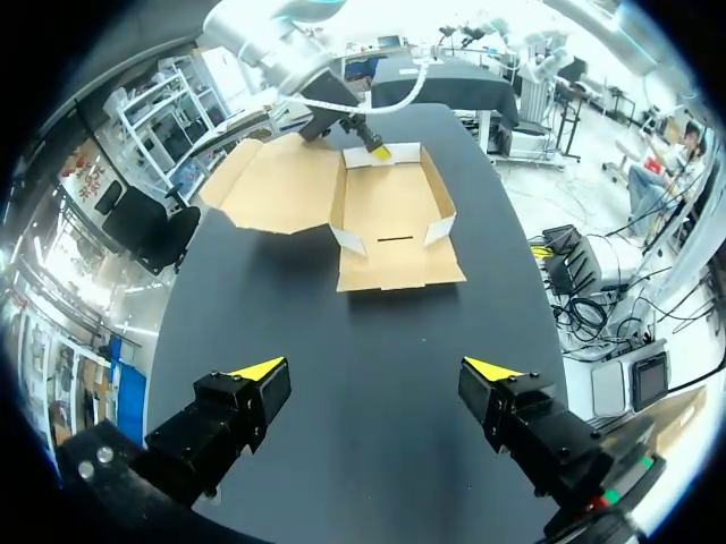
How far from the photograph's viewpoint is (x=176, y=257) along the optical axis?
111.6 cm

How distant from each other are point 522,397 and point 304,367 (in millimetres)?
259

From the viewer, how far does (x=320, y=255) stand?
14.03 inches

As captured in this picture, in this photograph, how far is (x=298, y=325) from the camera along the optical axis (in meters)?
0.304

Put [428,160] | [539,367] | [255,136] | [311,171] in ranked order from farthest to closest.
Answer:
1. [255,136]
2. [428,160]
3. [311,171]
4. [539,367]

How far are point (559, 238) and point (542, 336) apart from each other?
1.169m

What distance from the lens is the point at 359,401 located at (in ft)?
0.792

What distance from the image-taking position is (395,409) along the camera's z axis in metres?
0.230

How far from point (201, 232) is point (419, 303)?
0.554m

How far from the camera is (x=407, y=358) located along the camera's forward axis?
0.841 ft

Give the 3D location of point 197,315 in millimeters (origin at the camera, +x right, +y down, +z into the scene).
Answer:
(-327, 65, 352)

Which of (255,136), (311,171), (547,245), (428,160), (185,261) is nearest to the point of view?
(311,171)

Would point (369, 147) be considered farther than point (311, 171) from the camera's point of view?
Yes

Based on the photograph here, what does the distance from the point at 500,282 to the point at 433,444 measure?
0.211 m

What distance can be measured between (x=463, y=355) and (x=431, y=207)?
209 mm

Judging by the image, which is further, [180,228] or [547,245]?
[180,228]

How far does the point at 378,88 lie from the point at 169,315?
1221 millimetres

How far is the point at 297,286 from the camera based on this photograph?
336mm

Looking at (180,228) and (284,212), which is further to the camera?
(180,228)

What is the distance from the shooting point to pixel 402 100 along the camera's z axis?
93.2 centimetres

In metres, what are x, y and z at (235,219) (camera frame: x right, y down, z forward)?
(-0.155, -0.068, 0.228)

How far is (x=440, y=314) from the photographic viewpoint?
0.900ft

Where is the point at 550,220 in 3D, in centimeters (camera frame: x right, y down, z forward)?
(110.3, -37.6, 116.2)
